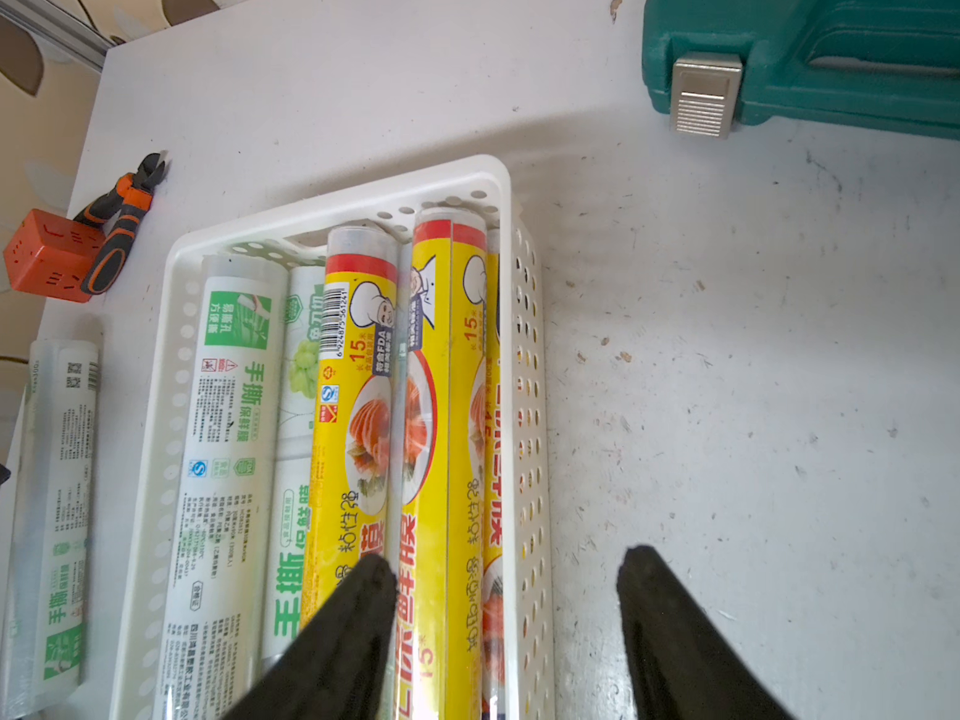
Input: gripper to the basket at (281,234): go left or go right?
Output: left
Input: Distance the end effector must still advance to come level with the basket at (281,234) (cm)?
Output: 19.4 cm
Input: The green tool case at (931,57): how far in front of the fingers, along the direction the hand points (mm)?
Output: 155 mm
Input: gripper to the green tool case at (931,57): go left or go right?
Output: right
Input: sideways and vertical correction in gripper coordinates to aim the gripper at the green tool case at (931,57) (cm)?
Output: right: 19.1 cm, up: 11.2 cm
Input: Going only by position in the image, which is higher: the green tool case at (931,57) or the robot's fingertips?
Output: the green tool case at (931,57)
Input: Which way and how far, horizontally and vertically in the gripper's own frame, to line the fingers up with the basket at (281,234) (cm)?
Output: left: 13.5 cm, up: 2.9 cm
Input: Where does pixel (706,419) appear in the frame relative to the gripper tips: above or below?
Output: above
